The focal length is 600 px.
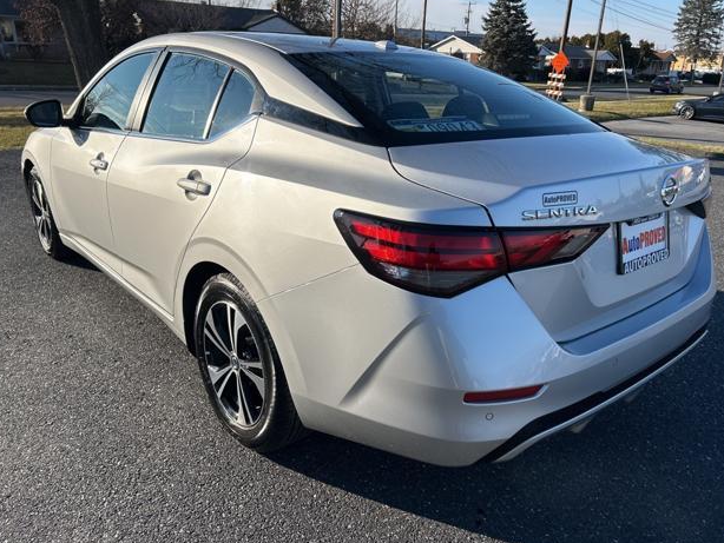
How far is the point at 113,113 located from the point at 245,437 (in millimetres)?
2082

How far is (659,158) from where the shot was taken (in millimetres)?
2307

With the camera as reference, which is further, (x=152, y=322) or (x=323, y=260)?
(x=152, y=322)

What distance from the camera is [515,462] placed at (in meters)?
2.56

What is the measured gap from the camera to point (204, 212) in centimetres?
242

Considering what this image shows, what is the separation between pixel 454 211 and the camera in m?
1.73

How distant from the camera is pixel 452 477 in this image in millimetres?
2457

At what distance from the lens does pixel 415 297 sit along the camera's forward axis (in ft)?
5.73

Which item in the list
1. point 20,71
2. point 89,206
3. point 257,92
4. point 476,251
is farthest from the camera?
point 20,71

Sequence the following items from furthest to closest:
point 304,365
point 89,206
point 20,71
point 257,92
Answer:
1. point 20,71
2. point 89,206
3. point 257,92
4. point 304,365

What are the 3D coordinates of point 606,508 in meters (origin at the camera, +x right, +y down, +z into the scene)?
(0.93, 0.90, 2.30)

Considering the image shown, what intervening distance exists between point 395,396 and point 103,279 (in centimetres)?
330

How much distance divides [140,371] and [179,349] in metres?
0.30

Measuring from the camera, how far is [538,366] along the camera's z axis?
71.4 inches

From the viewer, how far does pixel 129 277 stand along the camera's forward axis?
3292 millimetres

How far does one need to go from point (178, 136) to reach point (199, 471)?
1508mm

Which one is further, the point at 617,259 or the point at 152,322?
the point at 152,322

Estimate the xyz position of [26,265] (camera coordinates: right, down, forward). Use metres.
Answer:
(-2.64, -0.05, 4.76)

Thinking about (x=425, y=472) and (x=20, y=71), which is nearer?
(x=425, y=472)

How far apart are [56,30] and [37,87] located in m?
11.8

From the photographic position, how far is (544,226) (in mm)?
1788

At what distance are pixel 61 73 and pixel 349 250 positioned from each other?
4165cm

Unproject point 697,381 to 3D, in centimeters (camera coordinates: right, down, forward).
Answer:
(179, 58, 321)
